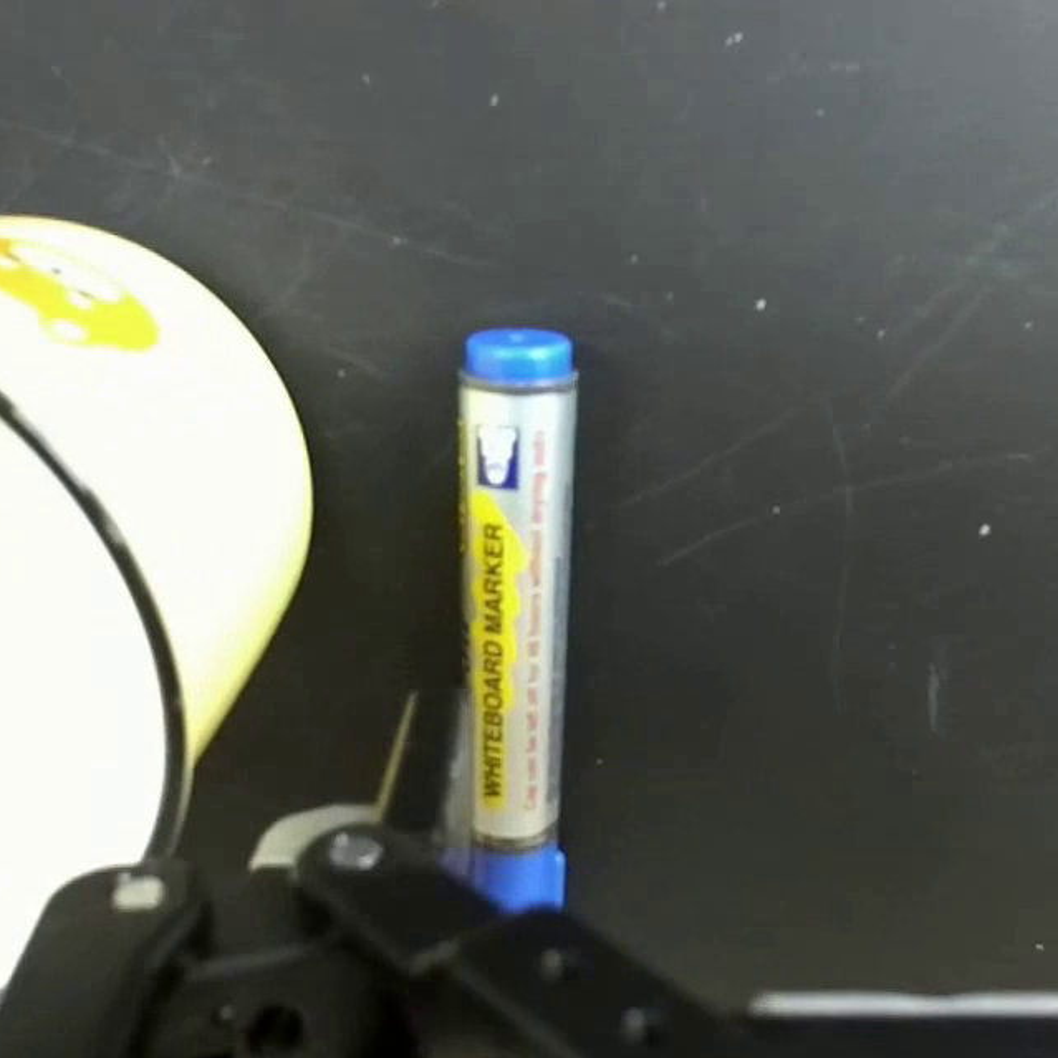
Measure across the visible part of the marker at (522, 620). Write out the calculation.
True size: about 1.6 cm
Edge pixels: (467, 620), (565, 620)
Apparent size = 565 - 467 = 98 px
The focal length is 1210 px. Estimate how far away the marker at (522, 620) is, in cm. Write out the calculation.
Distance = focal length * true size / apparent size = 1210 * 1.6 / 98 = 19.8 cm
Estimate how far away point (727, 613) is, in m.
0.220
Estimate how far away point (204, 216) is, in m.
0.197
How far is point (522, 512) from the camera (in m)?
0.195
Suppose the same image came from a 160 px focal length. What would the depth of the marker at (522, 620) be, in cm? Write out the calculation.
Distance = focal length * true size / apparent size = 160 * 1.6 / 98 = 2.6 cm
